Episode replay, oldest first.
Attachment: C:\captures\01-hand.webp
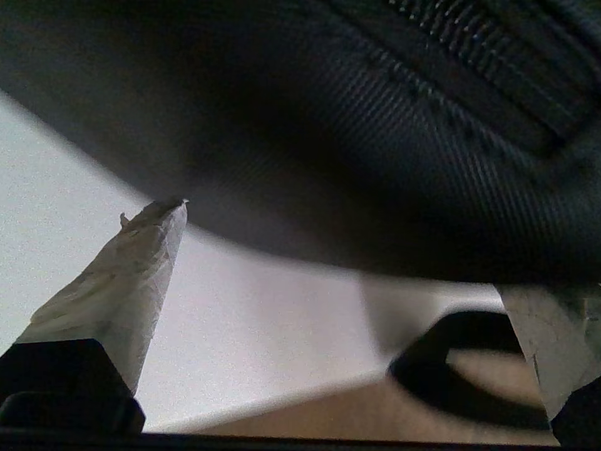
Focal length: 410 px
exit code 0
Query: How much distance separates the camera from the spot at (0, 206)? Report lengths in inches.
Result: Approximately 7.6 inches.
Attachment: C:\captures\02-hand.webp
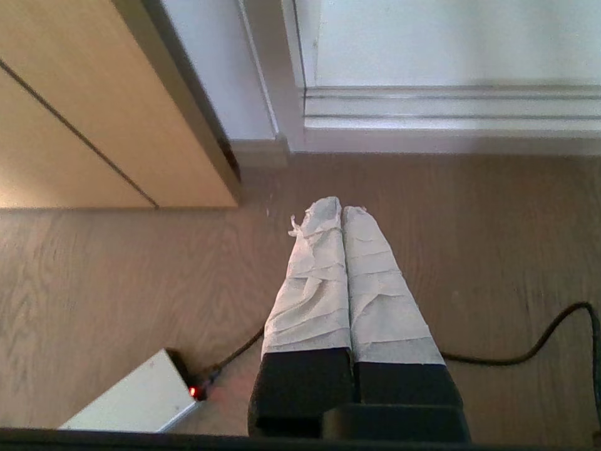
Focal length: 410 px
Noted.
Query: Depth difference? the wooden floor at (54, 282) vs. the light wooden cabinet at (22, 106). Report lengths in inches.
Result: Approximately 11.4 inches.
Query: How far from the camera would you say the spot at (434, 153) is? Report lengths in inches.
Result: Approximately 30.4 inches.
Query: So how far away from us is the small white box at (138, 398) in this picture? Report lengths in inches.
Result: Approximately 23.5 inches.
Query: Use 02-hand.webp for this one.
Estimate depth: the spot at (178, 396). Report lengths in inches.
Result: Approximately 23.5 inches.
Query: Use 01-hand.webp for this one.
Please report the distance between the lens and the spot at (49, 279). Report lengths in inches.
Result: Approximately 7.8 inches.
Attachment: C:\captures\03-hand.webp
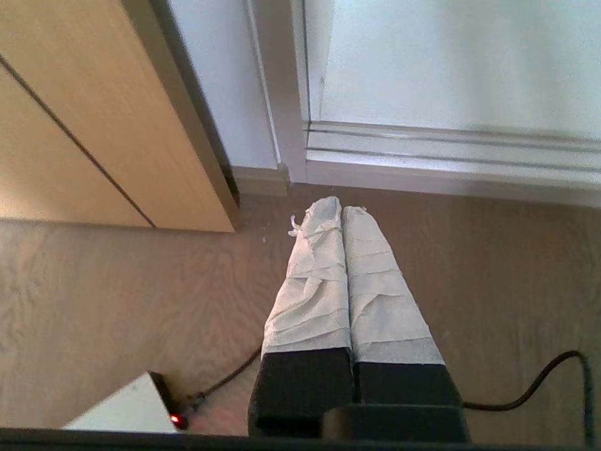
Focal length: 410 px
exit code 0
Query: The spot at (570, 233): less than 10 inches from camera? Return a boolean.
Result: False
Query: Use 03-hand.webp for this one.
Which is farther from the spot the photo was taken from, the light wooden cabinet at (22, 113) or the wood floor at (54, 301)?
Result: The wood floor.
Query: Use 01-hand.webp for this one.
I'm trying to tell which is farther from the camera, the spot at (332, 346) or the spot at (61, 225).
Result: The spot at (332, 346).
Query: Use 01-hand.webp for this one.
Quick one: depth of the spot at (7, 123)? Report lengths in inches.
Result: Approximately 7.8 inches.
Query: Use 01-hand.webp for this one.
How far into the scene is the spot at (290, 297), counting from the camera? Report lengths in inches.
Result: Approximately 9.1 inches.
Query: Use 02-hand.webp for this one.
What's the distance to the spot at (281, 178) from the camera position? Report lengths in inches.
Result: Approximately 30.6 inches.
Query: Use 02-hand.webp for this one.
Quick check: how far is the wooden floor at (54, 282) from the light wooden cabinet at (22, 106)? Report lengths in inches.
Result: Approximately 15.6 inches.
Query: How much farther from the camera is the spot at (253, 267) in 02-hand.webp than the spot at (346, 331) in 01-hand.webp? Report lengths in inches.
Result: 18.9 inches.
